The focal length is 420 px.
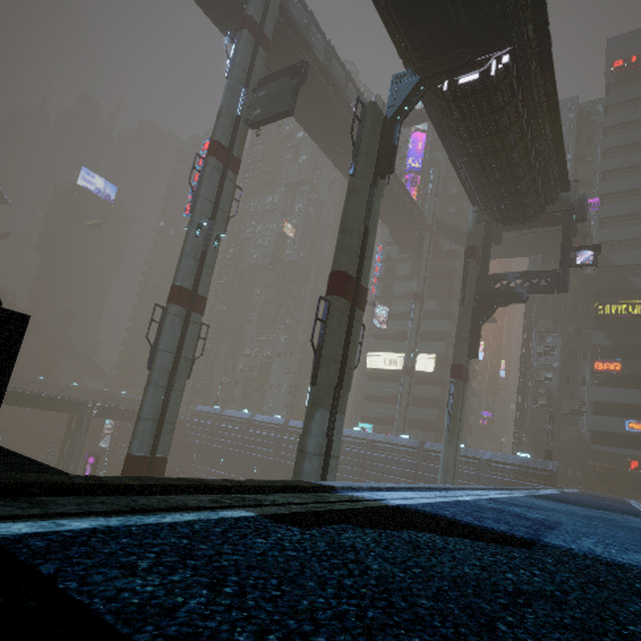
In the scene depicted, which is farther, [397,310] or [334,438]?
[397,310]

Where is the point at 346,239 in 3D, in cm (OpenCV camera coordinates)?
(106, -323, 1742)

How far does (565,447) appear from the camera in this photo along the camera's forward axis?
44756 mm

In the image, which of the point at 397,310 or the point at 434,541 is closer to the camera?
the point at 434,541

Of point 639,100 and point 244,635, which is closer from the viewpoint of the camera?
point 244,635

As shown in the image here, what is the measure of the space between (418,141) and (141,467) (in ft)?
218

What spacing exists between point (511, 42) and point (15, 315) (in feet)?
66.9

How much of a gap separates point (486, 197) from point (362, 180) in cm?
1094

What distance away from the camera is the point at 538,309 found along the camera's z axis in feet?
164

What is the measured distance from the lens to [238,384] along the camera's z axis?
78013 millimetres

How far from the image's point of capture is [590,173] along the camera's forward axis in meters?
53.5

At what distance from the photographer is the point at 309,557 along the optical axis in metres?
1.88

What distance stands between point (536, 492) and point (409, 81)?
56.9ft

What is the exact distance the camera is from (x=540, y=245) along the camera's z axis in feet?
159

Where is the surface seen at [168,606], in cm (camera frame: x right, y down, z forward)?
(-44, 82, 117)

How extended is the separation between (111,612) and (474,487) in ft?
33.2

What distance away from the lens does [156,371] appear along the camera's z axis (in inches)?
863

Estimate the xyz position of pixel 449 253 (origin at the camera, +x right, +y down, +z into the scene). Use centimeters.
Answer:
(1849, -936, 6097)

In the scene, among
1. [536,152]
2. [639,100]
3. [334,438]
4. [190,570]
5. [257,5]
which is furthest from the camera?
[639,100]

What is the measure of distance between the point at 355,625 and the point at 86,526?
124 cm

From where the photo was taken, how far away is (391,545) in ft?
7.83

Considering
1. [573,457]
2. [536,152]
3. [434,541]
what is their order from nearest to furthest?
[434,541] < [536,152] < [573,457]

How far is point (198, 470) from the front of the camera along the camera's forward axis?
5691 cm
